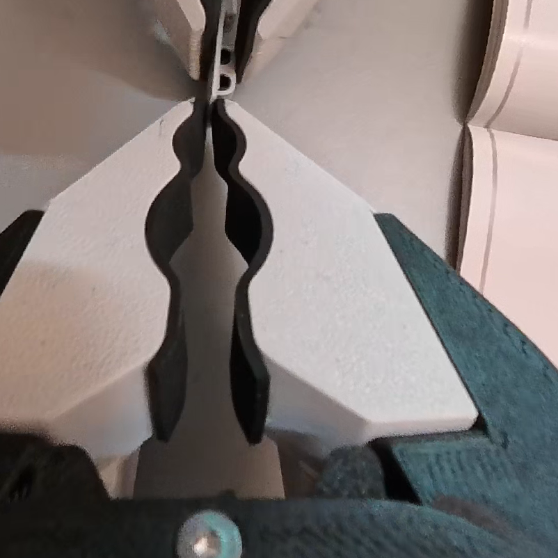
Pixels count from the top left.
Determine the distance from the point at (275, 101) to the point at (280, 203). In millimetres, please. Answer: ~78 mm
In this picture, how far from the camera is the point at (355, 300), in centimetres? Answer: ~8.3 cm
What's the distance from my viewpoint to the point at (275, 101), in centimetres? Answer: ~16.4 cm
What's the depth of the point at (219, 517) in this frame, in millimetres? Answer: ~58 mm
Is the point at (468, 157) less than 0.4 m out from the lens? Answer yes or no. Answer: Yes
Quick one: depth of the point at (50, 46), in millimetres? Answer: ~154 mm
